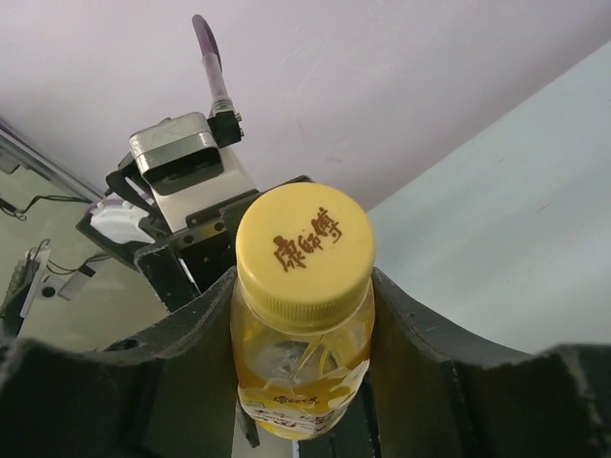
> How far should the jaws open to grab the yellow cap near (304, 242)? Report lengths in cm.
~3.4cm
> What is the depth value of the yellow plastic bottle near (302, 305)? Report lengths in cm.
~8.6cm
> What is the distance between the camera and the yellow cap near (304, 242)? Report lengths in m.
~0.094m
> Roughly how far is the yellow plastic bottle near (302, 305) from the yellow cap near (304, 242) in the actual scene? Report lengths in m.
~0.016m
